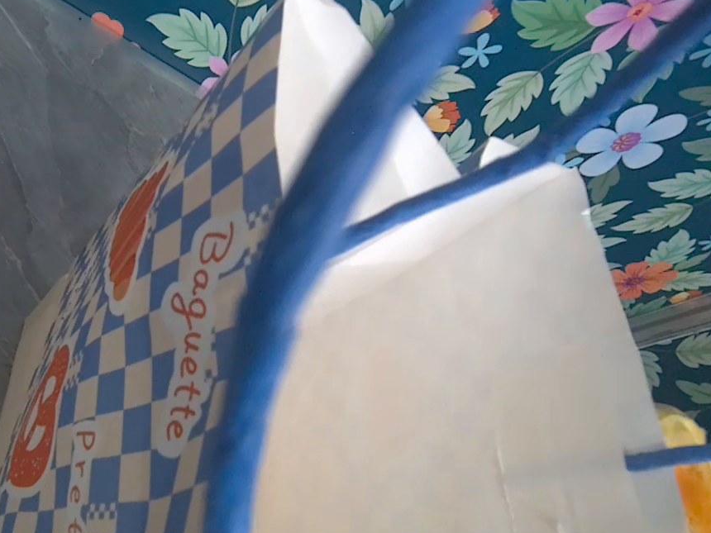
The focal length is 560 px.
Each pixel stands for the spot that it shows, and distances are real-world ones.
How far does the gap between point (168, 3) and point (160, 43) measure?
0.119 feet

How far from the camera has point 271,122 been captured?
0.396 ft

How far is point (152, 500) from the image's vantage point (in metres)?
0.095

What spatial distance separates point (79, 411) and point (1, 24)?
0.408 meters

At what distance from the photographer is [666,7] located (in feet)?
1.925

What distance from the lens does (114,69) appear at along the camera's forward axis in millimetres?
476

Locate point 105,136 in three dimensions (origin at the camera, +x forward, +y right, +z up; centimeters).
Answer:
(43.8, -20.5, 10.4)

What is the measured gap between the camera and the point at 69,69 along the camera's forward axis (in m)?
0.437

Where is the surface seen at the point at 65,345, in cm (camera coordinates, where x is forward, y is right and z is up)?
(16.1, -9.2, -2.3)

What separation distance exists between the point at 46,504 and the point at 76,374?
0.035 m

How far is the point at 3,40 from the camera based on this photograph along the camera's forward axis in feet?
1.311

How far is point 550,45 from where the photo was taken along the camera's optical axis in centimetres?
59.9

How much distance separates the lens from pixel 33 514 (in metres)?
0.133

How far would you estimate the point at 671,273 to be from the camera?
2.906 ft

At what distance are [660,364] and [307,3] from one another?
958 mm

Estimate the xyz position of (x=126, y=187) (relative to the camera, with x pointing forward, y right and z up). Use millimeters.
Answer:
(433, -184, 63)
